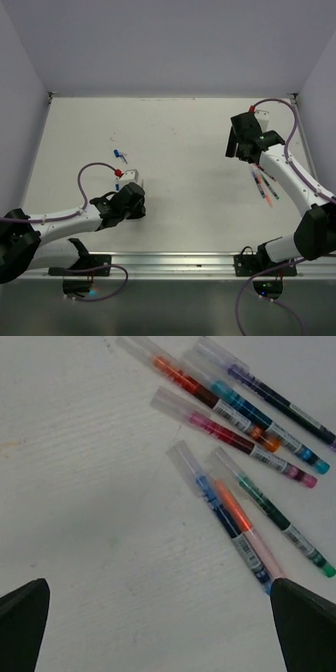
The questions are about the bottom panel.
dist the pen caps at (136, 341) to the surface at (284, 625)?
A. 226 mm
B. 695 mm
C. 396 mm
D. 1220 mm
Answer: A. 226 mm
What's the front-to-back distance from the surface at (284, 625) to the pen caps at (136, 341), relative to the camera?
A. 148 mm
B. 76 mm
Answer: A. 148 mm
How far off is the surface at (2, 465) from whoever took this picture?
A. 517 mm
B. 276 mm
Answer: B. 276 mm
